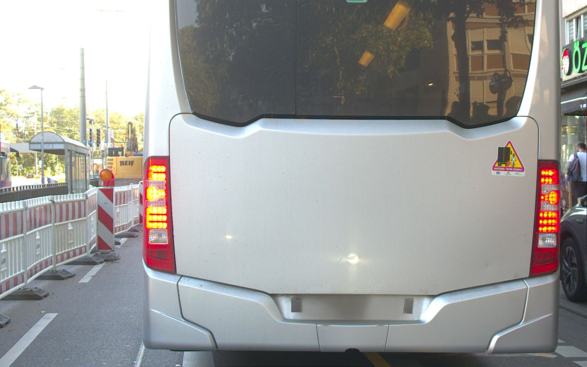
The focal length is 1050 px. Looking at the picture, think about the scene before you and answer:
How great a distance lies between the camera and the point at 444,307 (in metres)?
6.11

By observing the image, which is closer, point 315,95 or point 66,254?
point 315,95

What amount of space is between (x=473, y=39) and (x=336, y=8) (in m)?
0.81

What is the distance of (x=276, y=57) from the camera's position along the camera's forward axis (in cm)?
606

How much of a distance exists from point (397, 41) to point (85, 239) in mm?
10659

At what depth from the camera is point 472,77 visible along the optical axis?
6.10 meters

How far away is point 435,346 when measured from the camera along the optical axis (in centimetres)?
608

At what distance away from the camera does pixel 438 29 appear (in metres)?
6.05

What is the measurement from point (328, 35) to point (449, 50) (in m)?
0.72

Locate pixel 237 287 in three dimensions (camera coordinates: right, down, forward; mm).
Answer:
(-312, 618, 6076)

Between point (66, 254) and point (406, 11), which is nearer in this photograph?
point (406, 11)

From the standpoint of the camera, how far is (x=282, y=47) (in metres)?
6.07

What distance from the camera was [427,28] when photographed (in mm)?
6066

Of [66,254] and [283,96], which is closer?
[283,96]

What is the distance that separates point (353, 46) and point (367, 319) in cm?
157

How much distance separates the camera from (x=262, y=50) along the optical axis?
19.9 ft

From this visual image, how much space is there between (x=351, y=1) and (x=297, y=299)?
1734 mm

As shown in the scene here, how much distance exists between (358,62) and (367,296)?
1.35 meters

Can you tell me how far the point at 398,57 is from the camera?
19.9 ft

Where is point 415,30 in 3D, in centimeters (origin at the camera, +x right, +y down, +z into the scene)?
(72, -86, 608)

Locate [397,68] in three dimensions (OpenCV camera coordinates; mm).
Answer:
(613, -638, 6053)
